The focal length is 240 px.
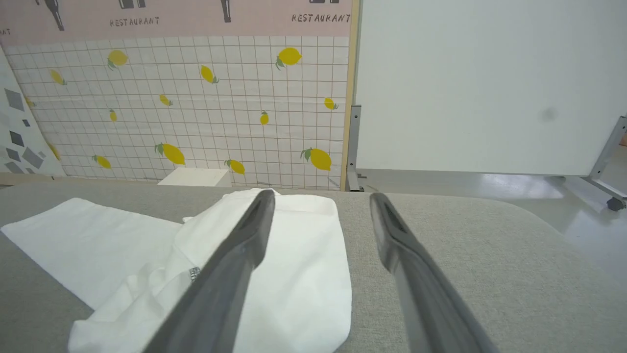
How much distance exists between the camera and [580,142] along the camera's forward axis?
986 mm

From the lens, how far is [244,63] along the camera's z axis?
790 millimetres

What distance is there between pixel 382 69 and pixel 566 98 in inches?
29.45

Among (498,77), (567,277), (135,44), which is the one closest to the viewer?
(567,277)

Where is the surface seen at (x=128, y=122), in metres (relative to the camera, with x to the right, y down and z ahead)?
(-0.721, -0.209, 0.922)

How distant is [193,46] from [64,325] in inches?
32.10

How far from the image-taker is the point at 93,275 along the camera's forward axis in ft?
0.85

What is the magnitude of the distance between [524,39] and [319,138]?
826 millimetres

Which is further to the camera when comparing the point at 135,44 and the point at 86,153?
the point at 86,153

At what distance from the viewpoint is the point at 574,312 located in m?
0.23

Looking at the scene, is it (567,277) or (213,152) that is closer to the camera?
(567,277)

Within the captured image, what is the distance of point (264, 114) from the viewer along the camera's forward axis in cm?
86.7

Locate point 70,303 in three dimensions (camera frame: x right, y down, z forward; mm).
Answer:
(-244, 129, 228)

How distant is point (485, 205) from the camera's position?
0.41 meters

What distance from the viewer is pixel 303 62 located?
2.533 ft

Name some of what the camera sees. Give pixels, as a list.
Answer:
- garment (294, 274)

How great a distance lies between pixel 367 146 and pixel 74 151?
1.29m

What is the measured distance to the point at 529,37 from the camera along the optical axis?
826 mm
